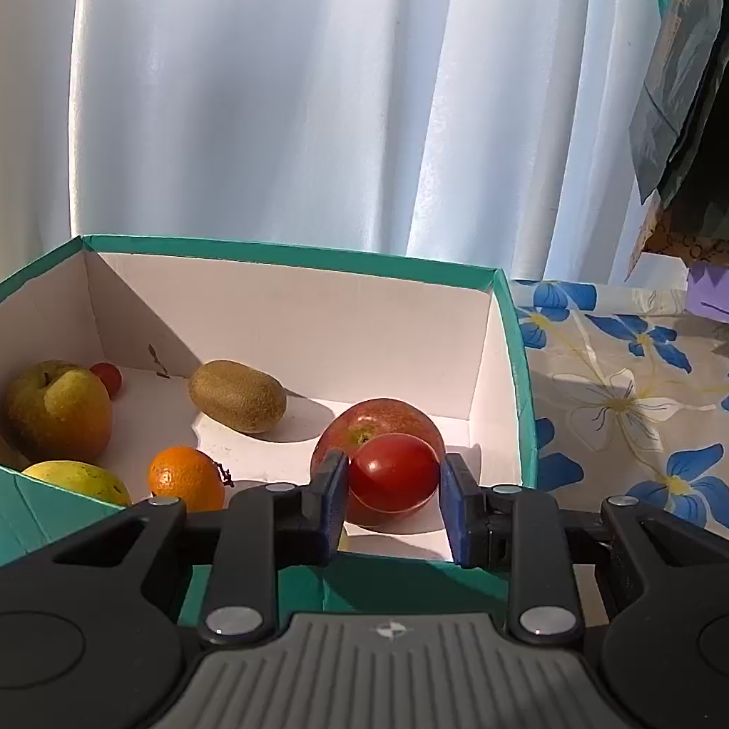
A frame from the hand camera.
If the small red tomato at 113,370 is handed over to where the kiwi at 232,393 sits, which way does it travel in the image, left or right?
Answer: right
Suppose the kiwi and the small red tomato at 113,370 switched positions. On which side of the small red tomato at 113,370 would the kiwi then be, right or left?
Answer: left
